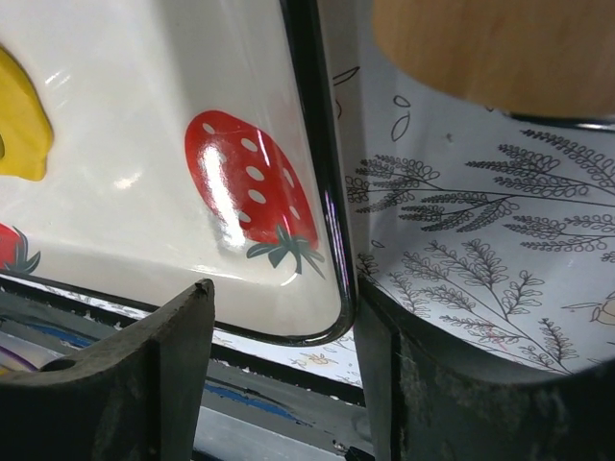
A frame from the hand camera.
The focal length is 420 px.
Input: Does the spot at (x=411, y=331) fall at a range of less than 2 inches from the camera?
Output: no
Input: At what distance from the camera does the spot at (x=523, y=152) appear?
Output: 3.6 inches
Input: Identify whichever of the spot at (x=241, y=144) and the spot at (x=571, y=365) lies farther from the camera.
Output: the spot at (x=571, y=365)
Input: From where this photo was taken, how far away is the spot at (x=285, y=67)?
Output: 3.6 inches
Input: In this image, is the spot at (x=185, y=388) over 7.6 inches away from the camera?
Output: no
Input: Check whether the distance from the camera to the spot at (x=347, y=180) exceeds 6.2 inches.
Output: no
